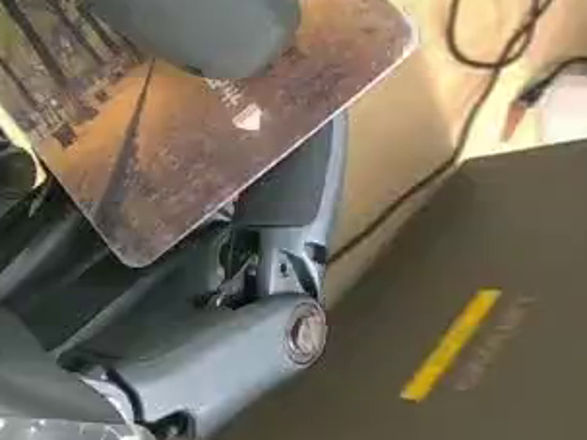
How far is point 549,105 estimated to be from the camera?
0.672m

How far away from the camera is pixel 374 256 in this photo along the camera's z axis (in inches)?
20.83

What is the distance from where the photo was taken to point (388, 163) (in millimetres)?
528

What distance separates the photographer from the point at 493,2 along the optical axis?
1.927 feet

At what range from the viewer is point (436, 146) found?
1.879ft

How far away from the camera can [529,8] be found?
24.95 inches

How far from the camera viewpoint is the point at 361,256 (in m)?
0.520

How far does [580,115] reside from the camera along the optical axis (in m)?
0.657

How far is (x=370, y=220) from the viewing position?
52.6 centimetres
